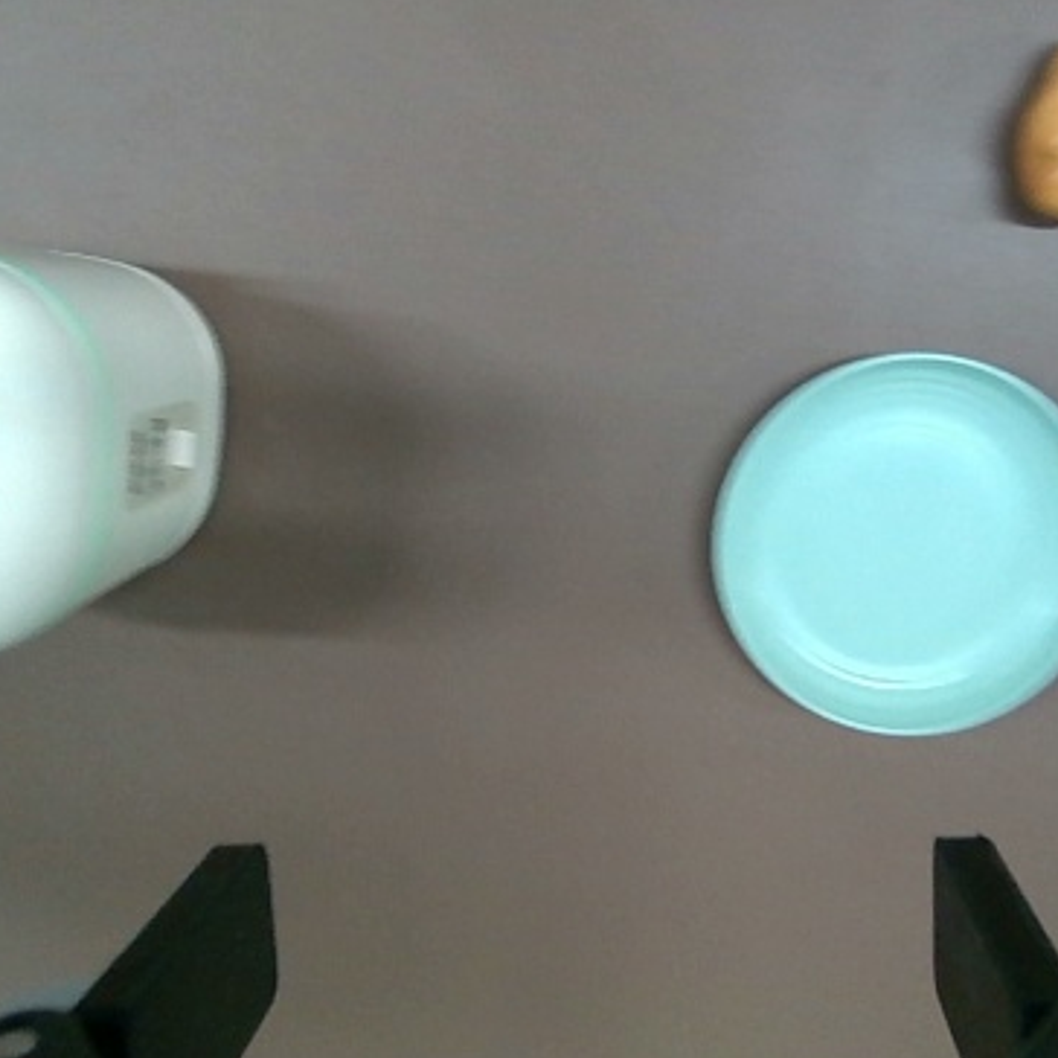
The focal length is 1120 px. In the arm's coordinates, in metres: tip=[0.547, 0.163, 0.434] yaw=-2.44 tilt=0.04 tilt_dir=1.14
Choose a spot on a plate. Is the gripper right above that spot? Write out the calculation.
Plate: at (914, 536)
Spot straight below the gripper: (698, 426)
Offset right in the image ≈ 0.110 m
Offset up in the image ≈ -0.057 m
Image right, in the arm's axes = (cos(yaw), sin(yaw)) = (cos(-2.44), sin(-2.44)) = (-0.764, -0.645)
Image up, in the arm's axes = (-sin(yaw), cos(yaw)) = (0.645, -0.764)
Move = offset right × image right + offset up × image up = 0.110 × (-0.764, -0.645) + (-0.057) × (0.645, -0.764) = (-0.121, -0.027) m
Goal = tip + move = (0.547, 0.163) + (-0.121, -0.027) = (0.426, 0.136) m
Distance to move = √((-0.121)² + (-0.027)²) = 0.124 m
Lined up (within 0.02 m)? 0.124 ≥ 0.02, so no
